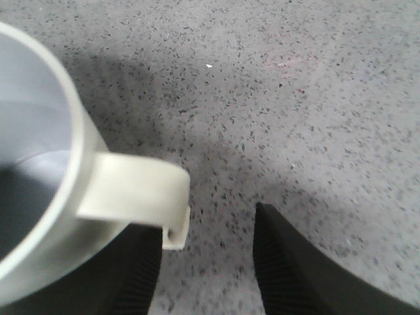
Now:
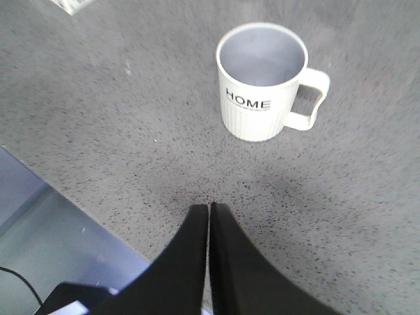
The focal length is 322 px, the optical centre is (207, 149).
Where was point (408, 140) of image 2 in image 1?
[374, 208]
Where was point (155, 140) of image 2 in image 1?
out of view
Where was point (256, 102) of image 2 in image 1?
out of view
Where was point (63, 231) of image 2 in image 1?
out of view
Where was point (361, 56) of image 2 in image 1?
[259, 39]
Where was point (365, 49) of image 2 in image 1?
[264, 23]
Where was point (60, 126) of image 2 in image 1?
out of view
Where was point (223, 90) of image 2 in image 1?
out of view
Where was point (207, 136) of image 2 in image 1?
out of view
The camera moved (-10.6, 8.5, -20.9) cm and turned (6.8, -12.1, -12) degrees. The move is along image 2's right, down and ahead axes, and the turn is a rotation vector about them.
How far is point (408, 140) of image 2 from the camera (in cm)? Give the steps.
Match in image 1: (374, 208)
Lens distortion: small
With the camera's turn undone = (374, 208) rotated by (-6.8, 12.1, 12) degrees = (457, 309)
Shift in y = 309 − 140 = 169 px
Pixels from centre = 309 − 149 = 160 px
Depth = (focal length × move down − pixels from centre × move ahead) ÷ shift = (322 × 8.5 − 160 × (-20.9)) ÷ 169 = (2737 − (-3344)) ÷ 169 = 6081 ÷ 169 = 36.0 cm
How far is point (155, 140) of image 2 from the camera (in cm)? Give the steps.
Match in image 1: out of view, so can't triangulate
Depth ≈ 37.6 cm
